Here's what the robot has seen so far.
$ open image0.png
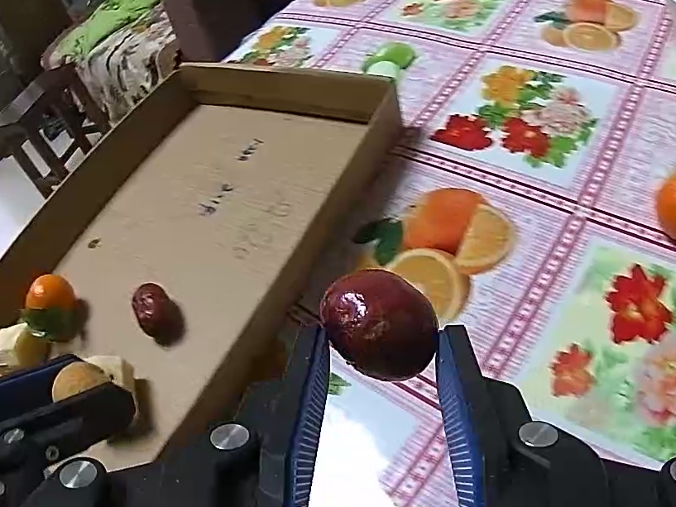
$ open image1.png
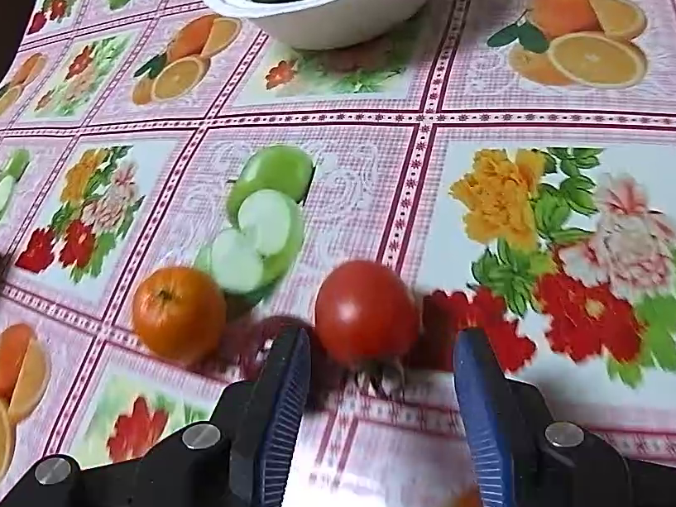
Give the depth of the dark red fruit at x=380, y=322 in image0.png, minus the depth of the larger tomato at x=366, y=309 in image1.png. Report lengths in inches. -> -1.1
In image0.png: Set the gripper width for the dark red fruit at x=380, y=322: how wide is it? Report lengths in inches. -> 1.2
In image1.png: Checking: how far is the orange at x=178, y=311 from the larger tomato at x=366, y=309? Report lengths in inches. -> 2.7
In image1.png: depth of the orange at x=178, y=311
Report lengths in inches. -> 6.4
